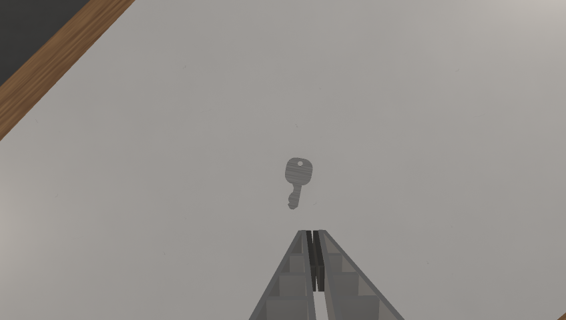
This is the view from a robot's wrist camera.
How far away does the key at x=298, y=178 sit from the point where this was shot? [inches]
11 inches

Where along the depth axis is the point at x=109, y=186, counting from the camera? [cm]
29 centimetres

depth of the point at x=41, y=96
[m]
0.29 metres

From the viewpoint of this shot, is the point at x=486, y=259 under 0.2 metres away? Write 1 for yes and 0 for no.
0

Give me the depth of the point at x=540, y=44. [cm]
27 centimetres

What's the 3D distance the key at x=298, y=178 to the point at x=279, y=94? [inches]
3 inches

